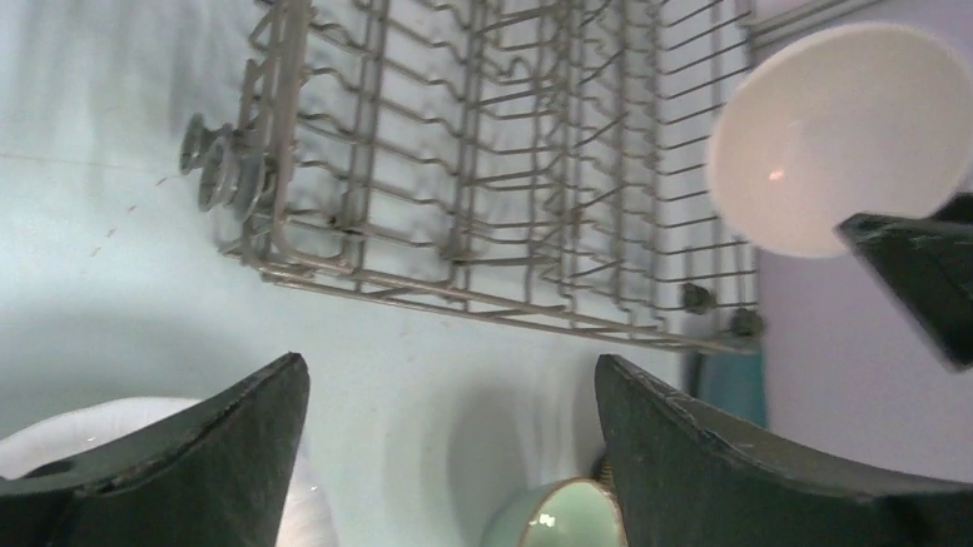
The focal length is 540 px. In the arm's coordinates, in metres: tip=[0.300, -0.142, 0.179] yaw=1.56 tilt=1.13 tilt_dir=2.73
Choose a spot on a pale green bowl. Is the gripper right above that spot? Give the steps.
Pale green bowl: at (554, 538)
Spot straight below the gripper: (242, 361)
Error right in the picture ≈ 0.228 m
Error up in the picture ≈ -0.135 m
Picture right, in the arm's axes = (cos(yaw), sin(yaw)) = (cos(1.56), sin(1.56)) = (0.011, 1.000)
Picture up, in the arm's axes = (-sin(yaw), cos(yaw)) = (-1.000, 0.011)
Move = error right × picture right + error up × picture up = 0.228 × (0.011, 1.000) + (-0.135) × (-1.000, 0.011) = (0.138, 0.227) m
Goal = tip + move = (0.300, -0.142) + (0.138, 0.227) = (0.438, 0.085) m
Distance to move = √(0.138² + 0.227²) = 0.266 m
Lined up (within 0.02 m)? 0.266 ≥ 0.02, so no
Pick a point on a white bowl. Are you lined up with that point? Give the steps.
White bowl: at (845, 137)
Spot straight below the gripper: (242, 361)
Error right in the picture ≈ 0.243 m
Error up in the picture ≈ 0.120 m
Picture right, in the arm's axes = (cos(yaw), sin(yaw)) = (cos(1.56), sin(1.56)) = (0.011, 1.000)
Picture up, in the arm's axes = (-sin(yaw), cos(yaw)) = (-1.000, 0.011)
Move = error right × picture right + error up × picture up = 0.243 × (0.011, 1.000) + 0.120 × (-1.000, 0.011) = (-0.117, 0.244) m
Goal = tip + move = (0.300, -0.142) + (-0.117, 0.244) = (0.183, 0.102) m
Distance to move = √((-0.117)² + 0.244²) = 0.271 m
Lined up (within 0.02 m)? 0.271 ≥ 0.02, so no
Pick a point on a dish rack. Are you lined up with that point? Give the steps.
Dish rack: at (451, 168)
Spot straight below the gripper: (242, 361)
Error right in the picture ≈ 0.141 m
Error up in the picture ≈ 0.137 m
Picture right, in the arm's axes = (cos(yaw), sin(yaw)) = (cos(1.56), sin(1.56)) = (0.011, 1.000)
Picture up, in the arm's axes = (-sin(yaw), cos(yaw)) = (-1.000, 0.011)
Move = error right × picture right + error up × picture up = 0.141 × (0.011, 1.000) + 0.137 × (-1.000, 0.011) = (-0.135, 0.143) m
Goal = tip + move = (0.300, -0.142) + (-0.135, 0.143) = (0.165, 0.001) m
Distance to move = √((-0.135)² + 0.143²) = 0.197 m
Lined up (within 0.02 m)? 0.197 ≥ 0.02, so no
